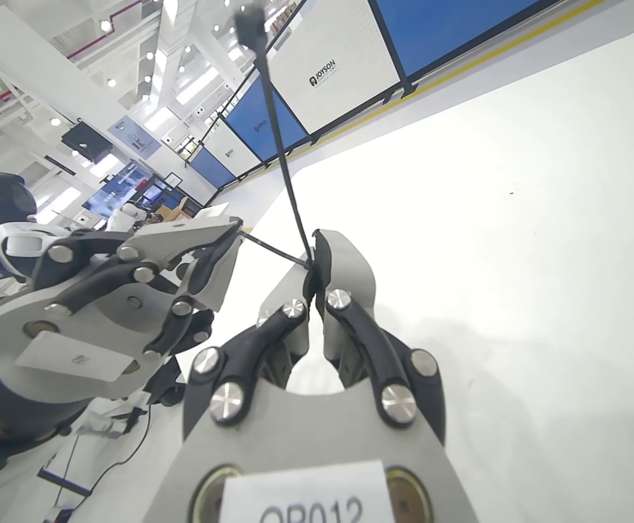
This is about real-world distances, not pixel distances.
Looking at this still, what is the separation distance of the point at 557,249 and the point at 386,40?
250.3 cm

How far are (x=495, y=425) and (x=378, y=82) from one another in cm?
270.8

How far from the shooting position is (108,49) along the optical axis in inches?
157.67

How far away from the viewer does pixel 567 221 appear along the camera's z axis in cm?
17.6

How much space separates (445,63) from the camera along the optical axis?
1862 mm

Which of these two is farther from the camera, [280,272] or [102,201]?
[102,201]

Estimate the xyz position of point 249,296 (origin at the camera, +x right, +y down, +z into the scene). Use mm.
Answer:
(-130, 85, 414)

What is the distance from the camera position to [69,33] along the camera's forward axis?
3.632 metres

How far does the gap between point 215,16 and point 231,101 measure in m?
3.068

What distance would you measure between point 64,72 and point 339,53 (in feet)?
14.798

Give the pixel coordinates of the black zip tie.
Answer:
(276, 132)

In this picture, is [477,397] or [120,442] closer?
[477,397]

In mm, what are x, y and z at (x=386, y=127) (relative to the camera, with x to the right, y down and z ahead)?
(574, -1063, 1935)

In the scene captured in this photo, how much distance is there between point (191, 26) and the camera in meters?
4.320

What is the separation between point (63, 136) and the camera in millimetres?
3688

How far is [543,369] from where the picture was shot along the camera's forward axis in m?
0.138

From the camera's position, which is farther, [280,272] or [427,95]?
[427,95]

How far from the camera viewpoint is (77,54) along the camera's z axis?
12.495 ft
